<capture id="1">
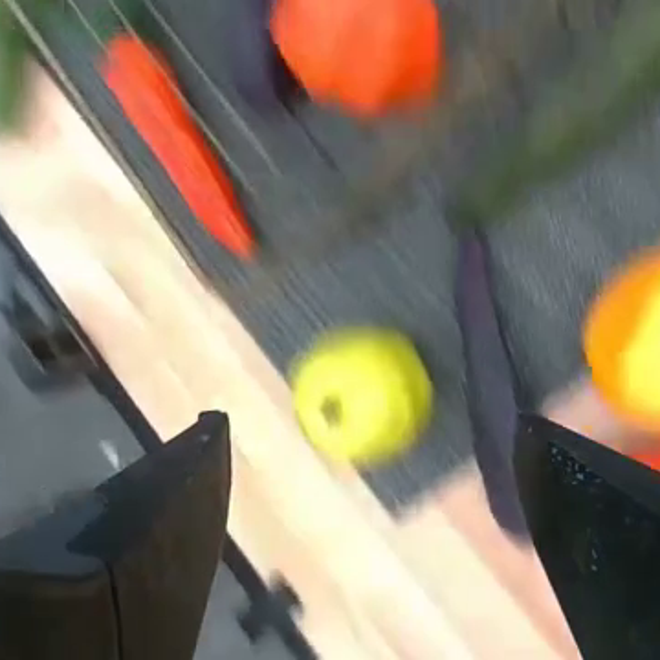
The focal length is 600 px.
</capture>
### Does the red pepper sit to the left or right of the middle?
Left

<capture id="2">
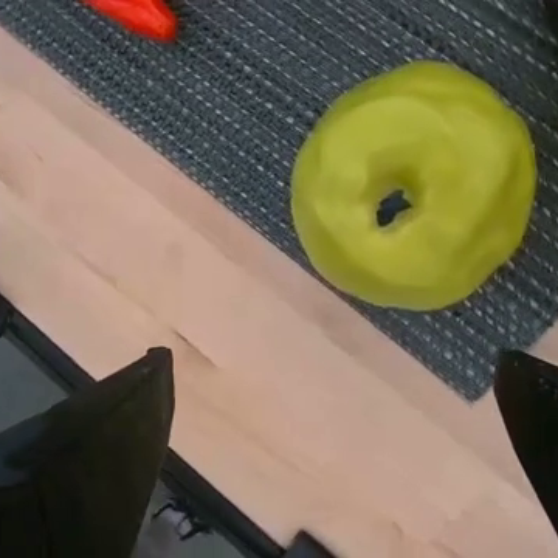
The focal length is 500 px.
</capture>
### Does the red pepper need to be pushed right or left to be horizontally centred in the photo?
Right

